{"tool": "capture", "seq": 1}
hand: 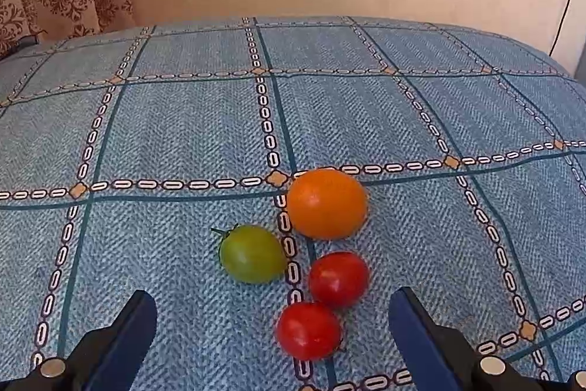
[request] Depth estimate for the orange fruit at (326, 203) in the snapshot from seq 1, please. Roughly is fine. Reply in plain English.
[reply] Somewhere near 175 mm.
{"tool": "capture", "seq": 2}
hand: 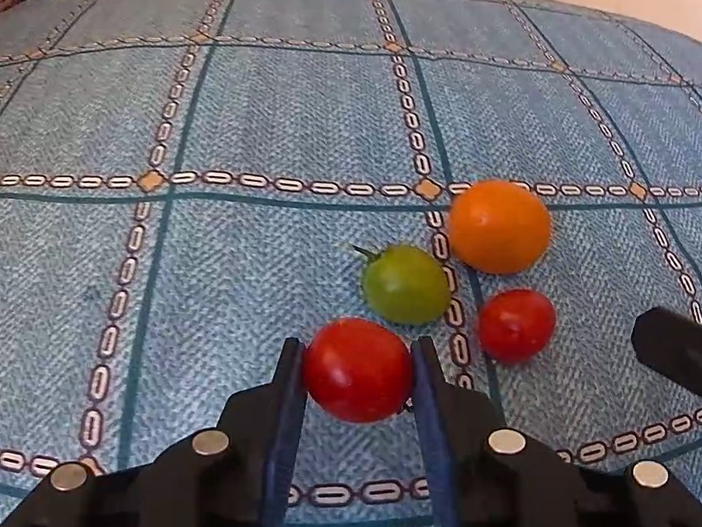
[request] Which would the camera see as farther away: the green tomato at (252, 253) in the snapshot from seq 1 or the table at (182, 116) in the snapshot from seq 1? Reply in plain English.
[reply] The table is the more distant one.
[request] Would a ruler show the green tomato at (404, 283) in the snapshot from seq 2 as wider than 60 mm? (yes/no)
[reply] No
